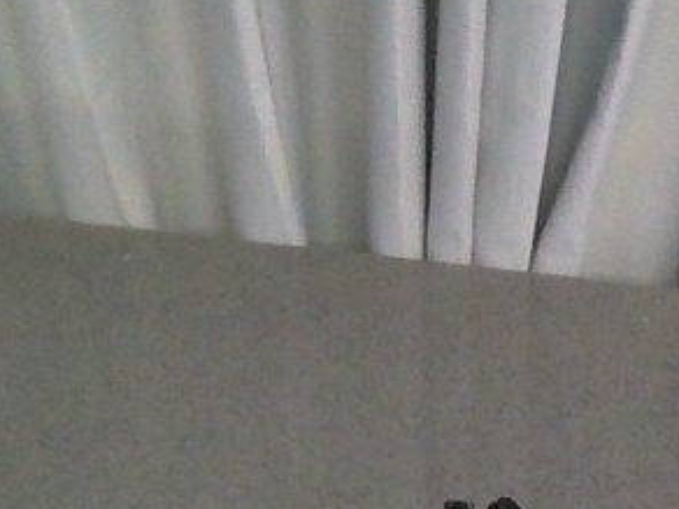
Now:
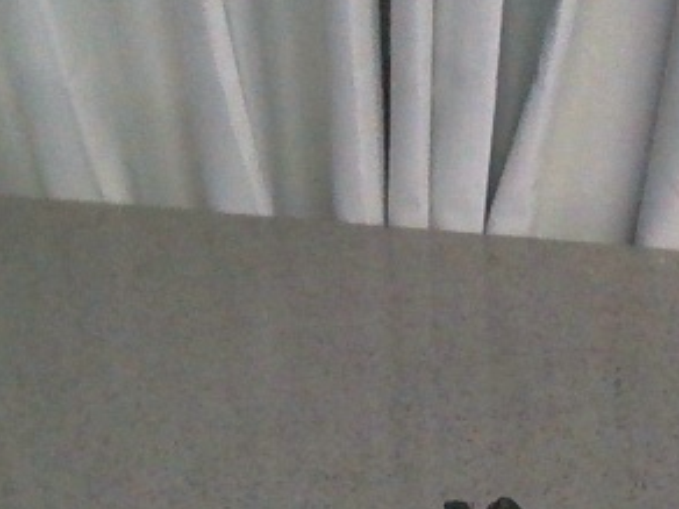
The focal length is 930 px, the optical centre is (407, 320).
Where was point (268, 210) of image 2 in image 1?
[300, 241]
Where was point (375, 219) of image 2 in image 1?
[414, 254]
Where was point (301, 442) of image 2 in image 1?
out of view
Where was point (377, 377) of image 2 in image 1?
[424, 439]
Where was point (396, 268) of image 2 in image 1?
[438, 309]
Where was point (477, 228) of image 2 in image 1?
[522, 267]
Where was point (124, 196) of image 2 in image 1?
[148, 222]
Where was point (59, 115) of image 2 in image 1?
[80, 135]
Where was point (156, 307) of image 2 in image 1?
[185, 351]
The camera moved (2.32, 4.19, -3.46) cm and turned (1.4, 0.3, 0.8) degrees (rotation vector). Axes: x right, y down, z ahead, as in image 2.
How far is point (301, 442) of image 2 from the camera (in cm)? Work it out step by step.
Same point in image 1: out of view, so can't triangulate
Depth ≈ 47.0 cm
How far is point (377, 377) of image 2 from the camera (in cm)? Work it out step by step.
Same point in image 1: (424, 439)
Lens distortion: small
Without the rotation = (424, 439) rotated by (-1.4, -0.3, -0.8) degrees = (421, 462)
Disparity in y = 462 - 377 = 85 px
Pixels from centre = 462 - 320 = 142 px
Depth = (focal length · move down - pixels from centre · move ahead) / disparity = (930 · 4.19 - 142 · (-3.46)) / 85 = (3896.7 - (-491.32)) / 85 = 4388.02 / 85 = 51.6 cm
